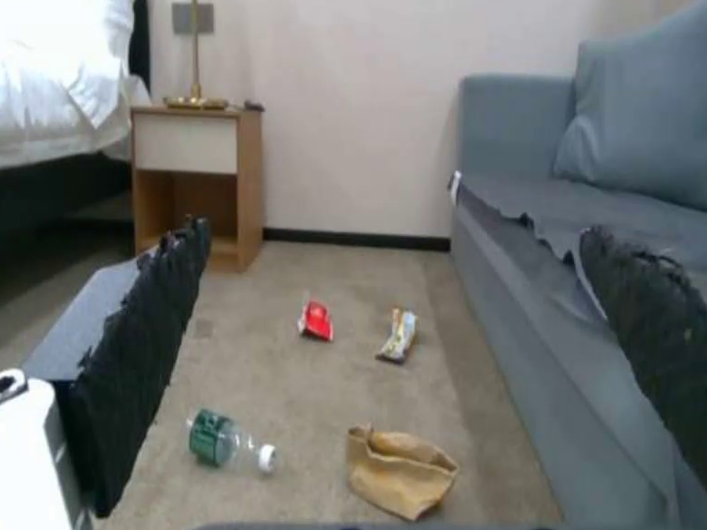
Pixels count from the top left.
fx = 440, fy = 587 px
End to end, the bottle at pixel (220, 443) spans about 17 centimeters.
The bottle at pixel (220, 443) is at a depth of 78 centimeters.
